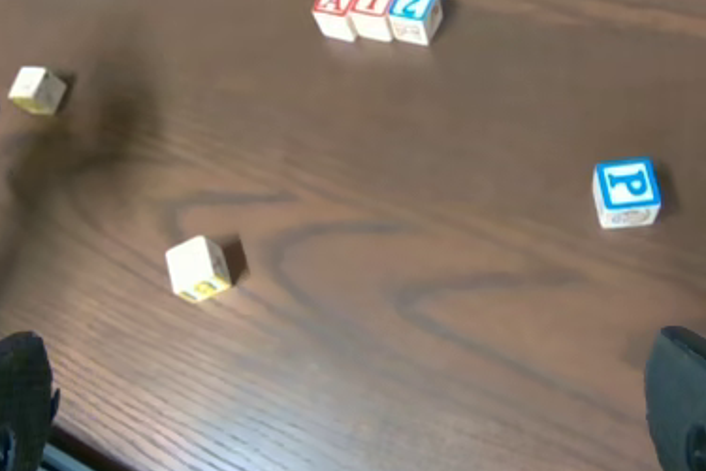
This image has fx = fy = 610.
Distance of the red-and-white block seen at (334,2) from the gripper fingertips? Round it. 16in
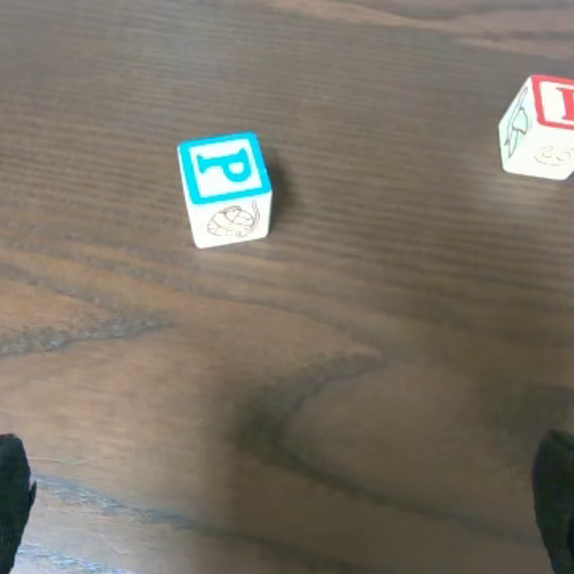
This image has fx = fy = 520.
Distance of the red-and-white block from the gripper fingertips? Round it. 7in
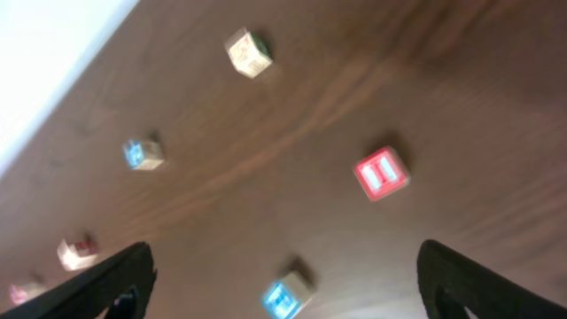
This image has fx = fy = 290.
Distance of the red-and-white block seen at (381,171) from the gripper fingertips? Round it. 6in
